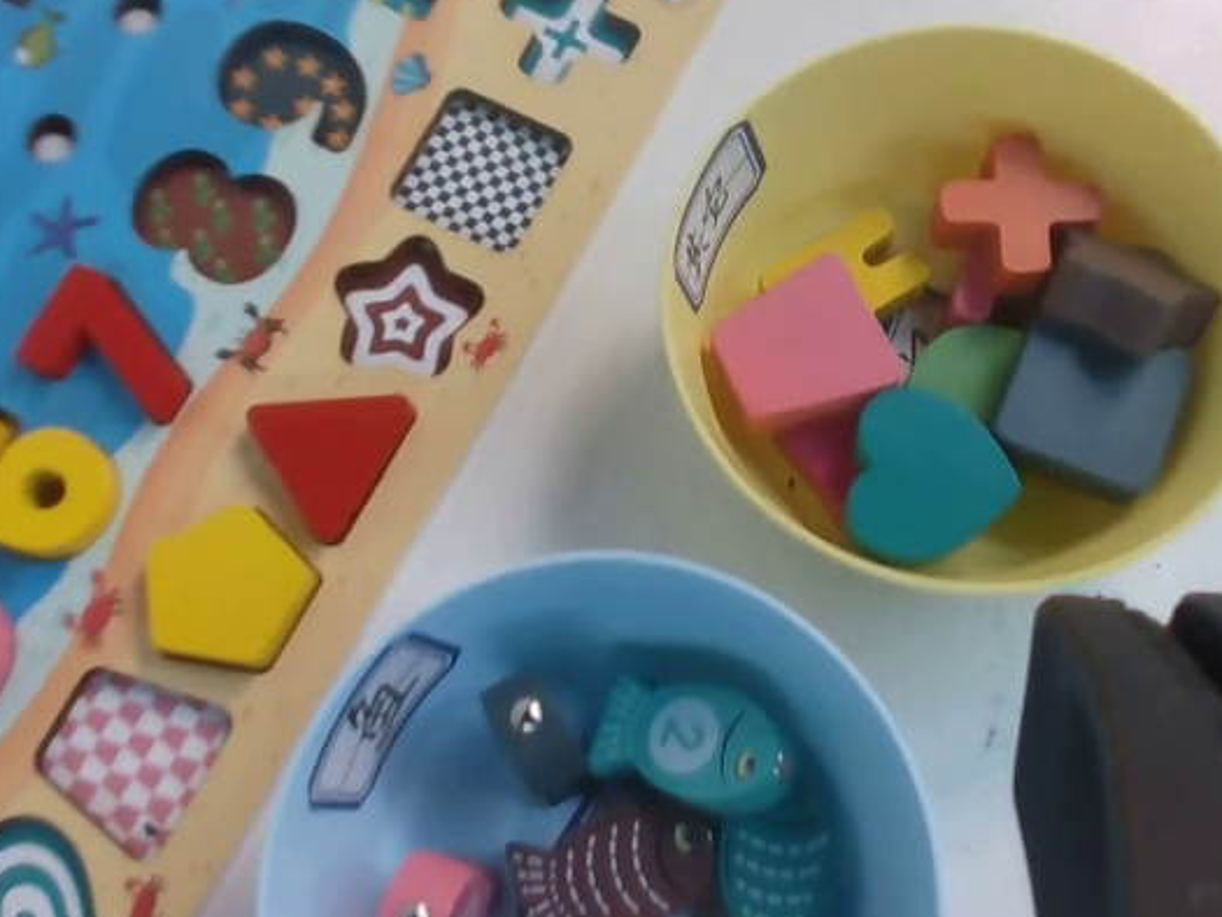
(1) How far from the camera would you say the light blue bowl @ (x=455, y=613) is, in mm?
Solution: Roughly 258 millimetres from the viewpoint.
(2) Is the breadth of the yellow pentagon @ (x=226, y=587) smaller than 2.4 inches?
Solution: Yes.
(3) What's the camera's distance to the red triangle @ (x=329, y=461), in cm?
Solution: It's about 31.0 centimetres away.
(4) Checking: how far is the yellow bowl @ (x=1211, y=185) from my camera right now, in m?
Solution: 0.274 metres, roughly.
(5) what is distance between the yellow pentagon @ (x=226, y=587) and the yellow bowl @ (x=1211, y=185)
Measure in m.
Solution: About 0.214 metres.
